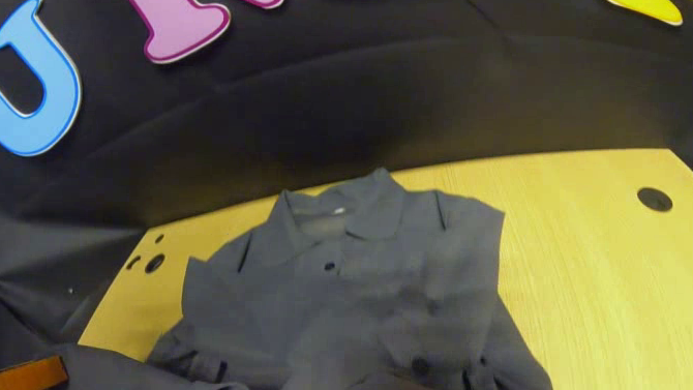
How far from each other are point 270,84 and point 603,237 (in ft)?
1.404

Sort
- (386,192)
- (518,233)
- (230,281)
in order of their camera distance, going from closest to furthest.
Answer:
1. (518,233)
2. (230,281)
3. (386,192)

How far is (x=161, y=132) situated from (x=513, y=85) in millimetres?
480

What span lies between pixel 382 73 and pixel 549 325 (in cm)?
34.2

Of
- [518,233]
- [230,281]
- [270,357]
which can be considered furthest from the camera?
[230,281]

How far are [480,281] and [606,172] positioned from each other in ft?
1.002

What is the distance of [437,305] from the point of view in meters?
0.264

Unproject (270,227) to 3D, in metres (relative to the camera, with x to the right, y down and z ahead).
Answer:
(-0.113, 0.052, 0.484)

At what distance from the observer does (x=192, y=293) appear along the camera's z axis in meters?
0.353

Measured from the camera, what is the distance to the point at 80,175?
1.556ft

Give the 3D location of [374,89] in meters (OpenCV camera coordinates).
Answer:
(0.035, -0.148, 0.388)

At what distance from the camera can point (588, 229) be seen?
304 mm

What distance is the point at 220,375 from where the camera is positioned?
0.248 metres

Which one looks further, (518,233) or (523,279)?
(518,233)

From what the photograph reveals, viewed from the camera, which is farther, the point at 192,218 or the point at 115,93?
the point at 192,218

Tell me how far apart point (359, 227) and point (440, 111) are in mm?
201

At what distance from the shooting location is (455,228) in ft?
1.163

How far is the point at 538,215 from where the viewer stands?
347 mm

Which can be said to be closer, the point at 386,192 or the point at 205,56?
the point at 205,56

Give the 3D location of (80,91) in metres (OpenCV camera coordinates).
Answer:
(-0.371, -0.203, 0.347)

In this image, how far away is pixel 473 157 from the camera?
0.470 meters

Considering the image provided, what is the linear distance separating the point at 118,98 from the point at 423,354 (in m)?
0.507

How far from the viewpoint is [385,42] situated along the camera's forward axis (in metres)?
0.336
